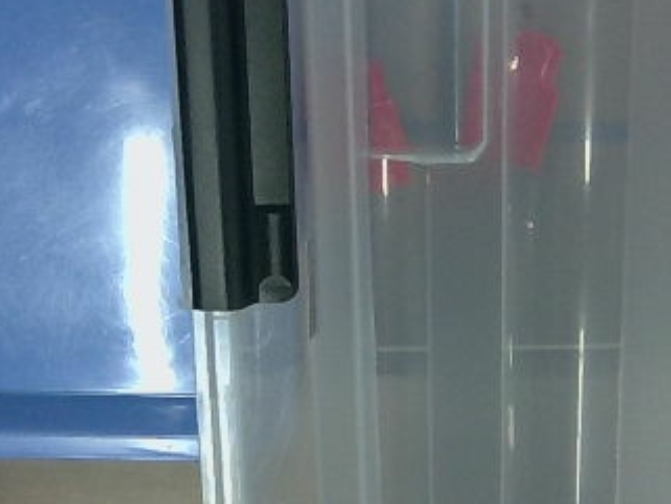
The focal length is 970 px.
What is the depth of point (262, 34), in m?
0.278
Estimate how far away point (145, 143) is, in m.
0.452
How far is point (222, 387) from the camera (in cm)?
30.5
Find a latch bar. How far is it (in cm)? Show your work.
Pixel: (228, 57)
Opposite edges: (176, 60), (287, 53)
Size in pixels = √((287 - 176)² + (60 - 53)²) = 111 px
Physical size ≈ 3.2 cm
Distance = focal length × physical size / size in pixels = 970 × 3.2 / 111 = 28.0 cm
